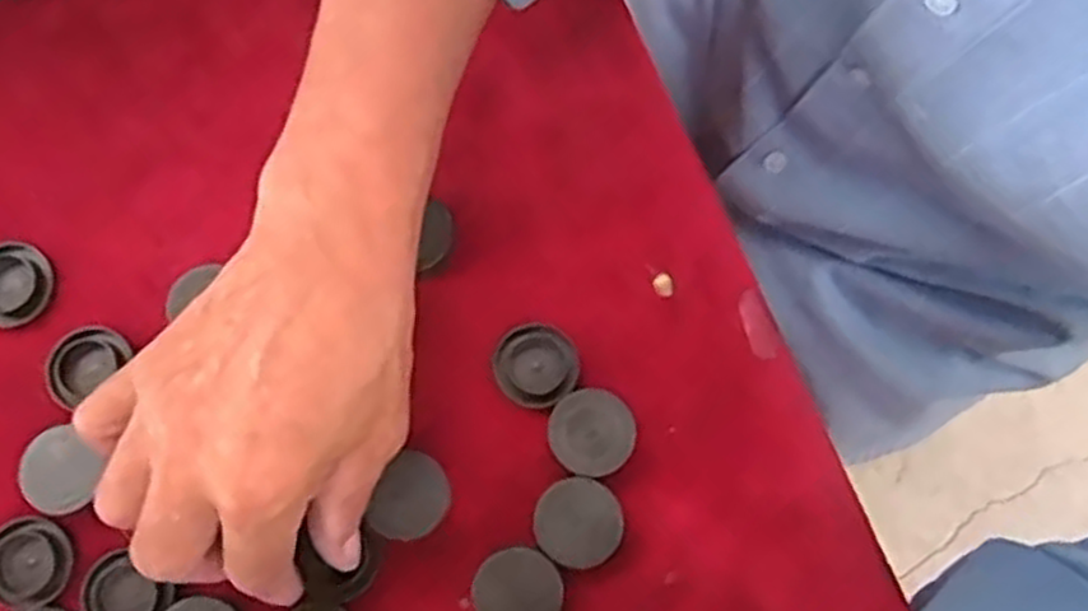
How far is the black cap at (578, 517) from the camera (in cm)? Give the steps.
Edge pixels: (578, 476), (578, 570)
Actual span ≈ 3.6 cm
Apparent span = 570 − 476 = 94 px
Focal length ≈ 920 px
Depth = focal length × actual span ÷ apparent span = 920 × 3.6 ÷ 94 = 35.2 cm
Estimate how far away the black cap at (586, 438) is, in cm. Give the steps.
Edge pixels: (591, 387), (591, 477)
Actual span ≈ 3.5 cm
Apparent span = 477 − 387 = 90 px
Depth = focal length × actual span ÷ apparent span = 920 × 3.5 ÷ 90 = 35.8 cm
